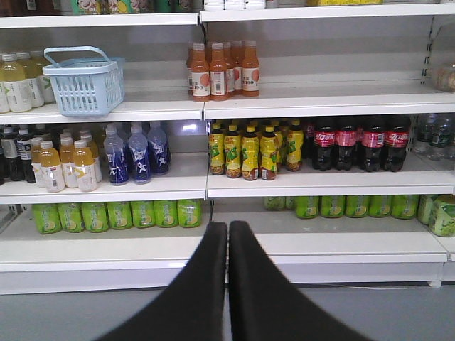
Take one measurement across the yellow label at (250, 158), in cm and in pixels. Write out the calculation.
Physical size ≈ 12.3 cm
Endpoints: (250, 138), (250, 170)
Size in pixels = 170 - 138 = 32 px
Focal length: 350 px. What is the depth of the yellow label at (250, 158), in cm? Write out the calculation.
Depth = focal length · physical size / size in pixels = 350 · 12.3 / 32 = 134.5 cm
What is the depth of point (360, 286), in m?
1.371
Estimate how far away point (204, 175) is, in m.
1.395
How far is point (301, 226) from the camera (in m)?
1.464
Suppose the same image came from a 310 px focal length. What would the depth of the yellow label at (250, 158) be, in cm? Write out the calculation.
Depth = focal length · physical size / size in pixels = 310 · 12.3 / 32 = 119.2 cm
